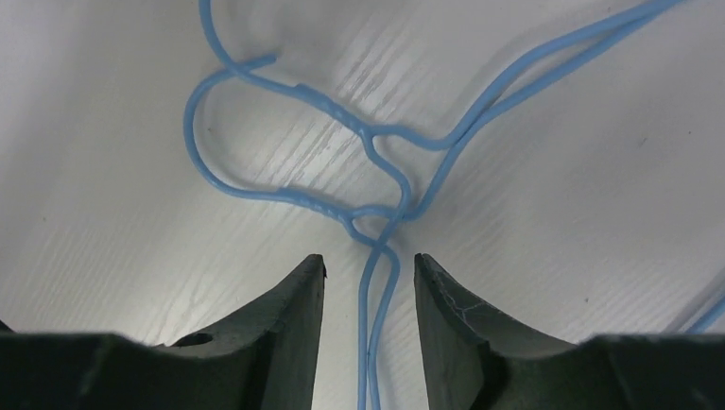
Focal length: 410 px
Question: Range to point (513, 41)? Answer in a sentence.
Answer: That's 142mm.

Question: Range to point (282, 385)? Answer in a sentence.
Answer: That's 78mm.

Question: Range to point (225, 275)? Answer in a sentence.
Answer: That's 190mm.

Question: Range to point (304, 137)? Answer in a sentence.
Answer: That's 167mm.

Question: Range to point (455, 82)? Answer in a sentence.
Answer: That's 150mm.

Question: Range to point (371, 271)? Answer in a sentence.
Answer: That's 173mm.

